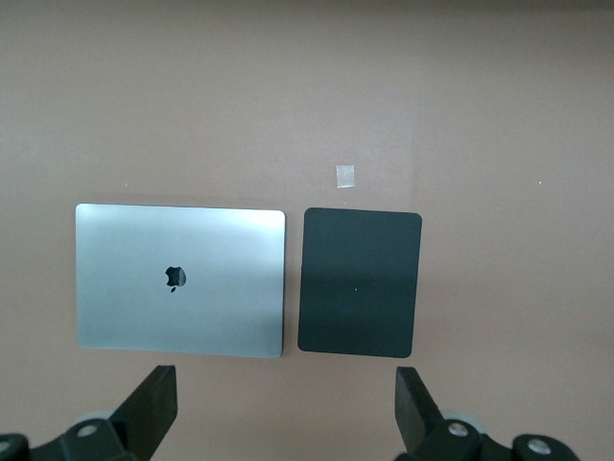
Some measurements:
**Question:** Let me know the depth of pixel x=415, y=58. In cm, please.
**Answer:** 50 cm or so.

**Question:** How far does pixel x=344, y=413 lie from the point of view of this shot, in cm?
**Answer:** 54 cm or so.

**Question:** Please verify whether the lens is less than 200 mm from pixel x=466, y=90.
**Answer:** no

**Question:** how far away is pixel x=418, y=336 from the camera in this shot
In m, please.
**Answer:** Around 0.53 m.

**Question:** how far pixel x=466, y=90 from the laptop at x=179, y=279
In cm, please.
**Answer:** 48 cm or so.

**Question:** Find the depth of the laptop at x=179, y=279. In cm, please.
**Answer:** Its depth is about 53 cm.

